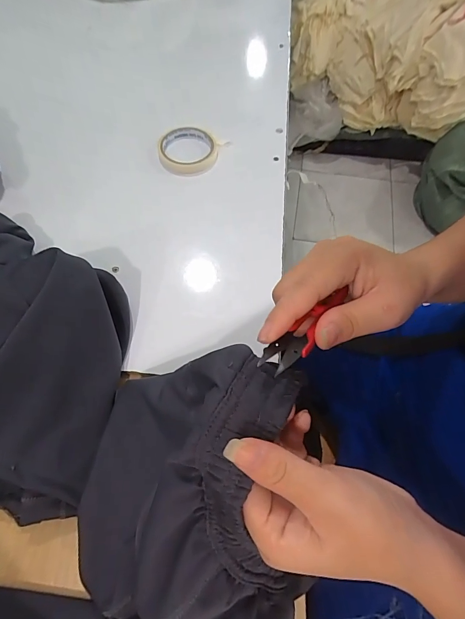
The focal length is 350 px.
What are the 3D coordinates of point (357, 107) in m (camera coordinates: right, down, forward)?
(0.518, -0.842, 1.451)

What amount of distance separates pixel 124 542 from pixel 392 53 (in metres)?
1.654

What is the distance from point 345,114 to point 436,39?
376mm

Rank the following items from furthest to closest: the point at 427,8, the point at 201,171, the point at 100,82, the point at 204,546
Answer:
1. the point at 427,8
2. the point at 100,82
3. the point at 201,171
4. the point at 204,546

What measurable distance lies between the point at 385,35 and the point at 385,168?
1.644 feet

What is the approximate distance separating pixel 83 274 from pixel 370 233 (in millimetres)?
1424

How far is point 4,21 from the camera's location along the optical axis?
825 millimetres

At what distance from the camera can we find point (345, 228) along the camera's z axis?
1.516 metres

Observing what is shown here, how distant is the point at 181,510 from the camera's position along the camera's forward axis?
0.205m

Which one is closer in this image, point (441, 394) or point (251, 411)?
point (251, 411)

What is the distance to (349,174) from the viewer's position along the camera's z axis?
60.88 inches

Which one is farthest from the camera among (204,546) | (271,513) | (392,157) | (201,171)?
(392,157)

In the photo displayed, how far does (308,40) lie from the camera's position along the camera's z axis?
57.12 inches

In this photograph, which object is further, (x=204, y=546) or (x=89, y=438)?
(x=89, y=438)

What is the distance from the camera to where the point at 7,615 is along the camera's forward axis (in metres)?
0.298

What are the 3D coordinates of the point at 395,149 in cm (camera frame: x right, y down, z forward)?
(73.8, -72.5, 158.3)

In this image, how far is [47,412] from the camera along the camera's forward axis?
33.5 centimetres

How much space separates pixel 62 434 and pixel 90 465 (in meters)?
0.040

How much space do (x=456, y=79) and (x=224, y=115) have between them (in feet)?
2.650

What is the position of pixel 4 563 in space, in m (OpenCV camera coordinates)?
(-0.207, 0.231, 0.317)

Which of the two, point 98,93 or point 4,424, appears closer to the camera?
point 4,424

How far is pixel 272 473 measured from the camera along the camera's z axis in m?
0.170

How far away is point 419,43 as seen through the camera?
1.230 m
